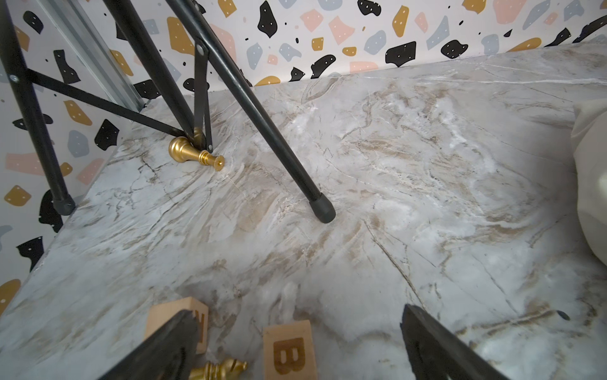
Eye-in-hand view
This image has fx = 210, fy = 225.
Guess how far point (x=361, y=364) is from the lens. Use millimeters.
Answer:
That's 141 mm.
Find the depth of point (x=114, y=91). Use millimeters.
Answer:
Roughly 367 mm.
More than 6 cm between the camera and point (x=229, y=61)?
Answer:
yes
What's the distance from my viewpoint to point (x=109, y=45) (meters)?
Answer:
I'd say 0.347 m.
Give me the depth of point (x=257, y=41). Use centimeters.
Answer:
It's 35.7 cm away.
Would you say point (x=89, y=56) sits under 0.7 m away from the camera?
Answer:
yes
